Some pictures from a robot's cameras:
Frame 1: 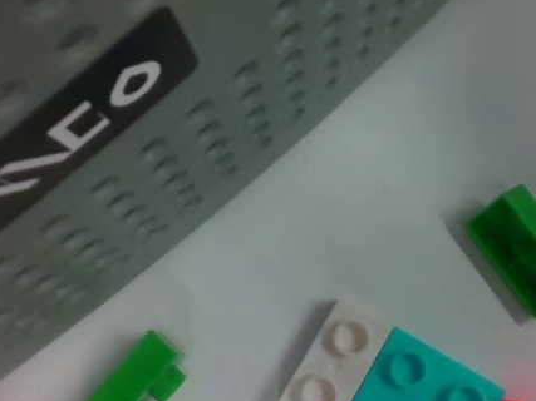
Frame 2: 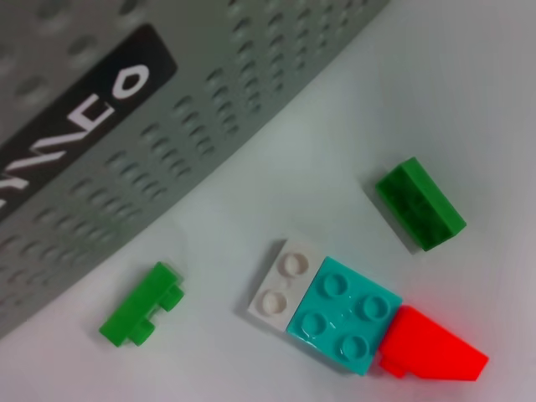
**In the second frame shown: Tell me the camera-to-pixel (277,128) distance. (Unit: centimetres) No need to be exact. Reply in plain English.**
Seen from the camera, pixel (277,128) lies at a depth of 20 centimetres.

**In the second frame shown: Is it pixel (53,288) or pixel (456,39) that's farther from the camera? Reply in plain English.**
Between pixel (53,288) and pixel (456,39), the greater distance from the camera belongs to pixel (456,39).

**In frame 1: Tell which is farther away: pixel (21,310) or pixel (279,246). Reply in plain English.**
Of pixel (21,310) and pixel (279,246), the one with the larger depth is pixel (279,246).

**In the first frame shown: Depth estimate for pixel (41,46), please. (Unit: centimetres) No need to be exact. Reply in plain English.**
Along the camera's viewing axis, pixel (41,46) is 9 centimetres out.

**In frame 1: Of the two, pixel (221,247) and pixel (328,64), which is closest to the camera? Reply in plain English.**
From the camera's viewpoint, the closer of pixel (221,247) and pixel (328,64) is pixel (328,64).

